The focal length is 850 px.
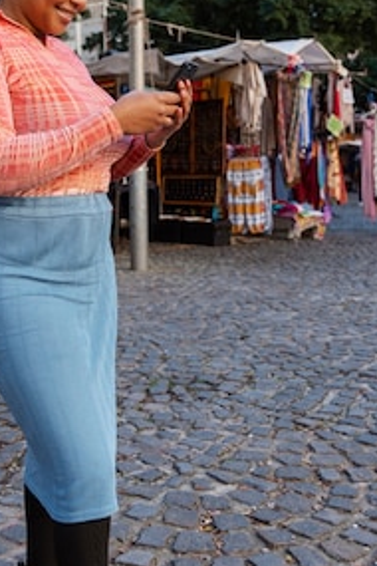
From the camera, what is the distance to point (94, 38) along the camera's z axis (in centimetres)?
2614

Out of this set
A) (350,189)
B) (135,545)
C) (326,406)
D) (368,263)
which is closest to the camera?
(135,545)

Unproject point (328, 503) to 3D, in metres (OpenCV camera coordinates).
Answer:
(0.55, 0.87, 3.48)

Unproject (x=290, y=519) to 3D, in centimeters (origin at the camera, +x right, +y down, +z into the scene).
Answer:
(38, 89, 332)

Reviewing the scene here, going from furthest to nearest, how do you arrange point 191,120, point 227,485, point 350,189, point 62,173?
point 350,189, point 191,120, point 227,485, point 62,173

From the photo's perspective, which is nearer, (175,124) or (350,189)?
(175,124)

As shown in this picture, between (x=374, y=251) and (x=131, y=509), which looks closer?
(x=131, y=509)

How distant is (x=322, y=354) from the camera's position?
6.02 m

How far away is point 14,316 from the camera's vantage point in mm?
1786

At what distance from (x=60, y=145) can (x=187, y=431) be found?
290cm

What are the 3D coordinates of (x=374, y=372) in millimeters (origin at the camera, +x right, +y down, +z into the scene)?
(1181, 564, 5562)

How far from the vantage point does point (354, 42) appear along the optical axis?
24.9 meters

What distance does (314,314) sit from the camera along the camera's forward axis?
7502 mm

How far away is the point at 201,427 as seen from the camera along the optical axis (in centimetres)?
442

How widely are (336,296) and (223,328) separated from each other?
1974mm

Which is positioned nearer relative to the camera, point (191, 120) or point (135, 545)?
point (135, 545)

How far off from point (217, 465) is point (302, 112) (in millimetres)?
9823

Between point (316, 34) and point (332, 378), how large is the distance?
64.1 feet

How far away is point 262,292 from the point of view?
8.66 meters

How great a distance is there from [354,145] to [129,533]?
30.9m

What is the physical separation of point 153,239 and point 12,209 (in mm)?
12052

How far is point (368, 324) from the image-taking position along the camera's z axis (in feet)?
23.3

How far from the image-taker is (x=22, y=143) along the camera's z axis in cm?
164
